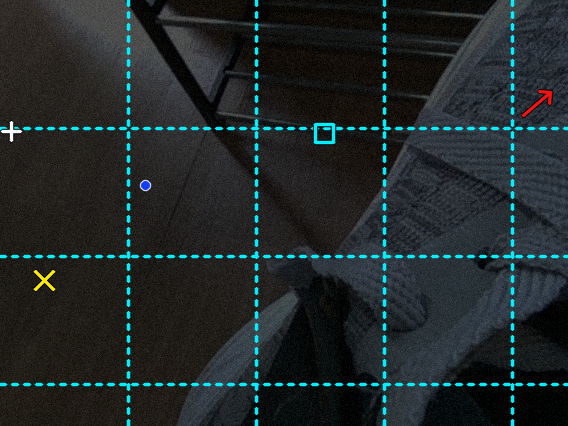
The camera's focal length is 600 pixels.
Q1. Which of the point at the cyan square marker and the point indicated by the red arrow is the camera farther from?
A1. the point at the cyan square marker

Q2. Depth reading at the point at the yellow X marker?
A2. 76.5 cm

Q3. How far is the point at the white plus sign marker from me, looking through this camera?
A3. 90.5 cm

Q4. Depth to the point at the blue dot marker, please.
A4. 79.4 cm

